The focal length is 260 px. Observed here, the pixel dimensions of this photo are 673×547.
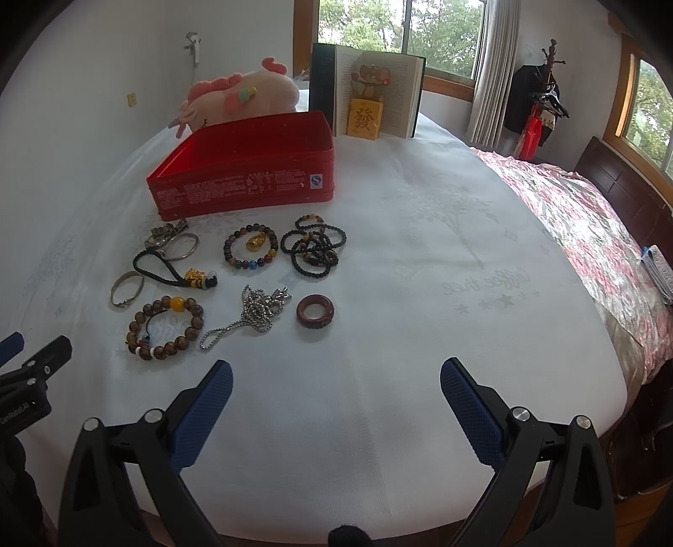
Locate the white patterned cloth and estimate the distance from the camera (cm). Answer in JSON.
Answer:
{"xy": [379, 261], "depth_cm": 24.5}

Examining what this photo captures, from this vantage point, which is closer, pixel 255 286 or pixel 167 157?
pixel 255 286

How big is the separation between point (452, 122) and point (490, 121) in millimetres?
357

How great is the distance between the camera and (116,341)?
0.179 meters

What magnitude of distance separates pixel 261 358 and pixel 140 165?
634 mm

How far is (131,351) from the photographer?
0.169 meters

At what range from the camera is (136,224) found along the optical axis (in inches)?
11.70

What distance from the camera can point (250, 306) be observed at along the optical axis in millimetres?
208

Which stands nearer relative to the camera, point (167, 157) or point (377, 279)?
point (377, 279)

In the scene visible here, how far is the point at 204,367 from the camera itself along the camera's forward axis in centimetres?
17.3

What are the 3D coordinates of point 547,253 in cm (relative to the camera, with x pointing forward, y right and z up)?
(27.2, 29.8, 4.7)

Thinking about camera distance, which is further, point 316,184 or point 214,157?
point 214,157

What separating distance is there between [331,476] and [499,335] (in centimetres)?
17.7

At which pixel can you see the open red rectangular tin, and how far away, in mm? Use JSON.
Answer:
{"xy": [248, 168], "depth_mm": 264}

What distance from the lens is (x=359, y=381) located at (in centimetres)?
17.1

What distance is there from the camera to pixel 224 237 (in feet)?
0.887

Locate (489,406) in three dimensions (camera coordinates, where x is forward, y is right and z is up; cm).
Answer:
(6.8, 5.1, -4.0)

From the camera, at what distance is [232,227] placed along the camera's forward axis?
0.281 m

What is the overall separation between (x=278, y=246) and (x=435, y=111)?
6.874 feet
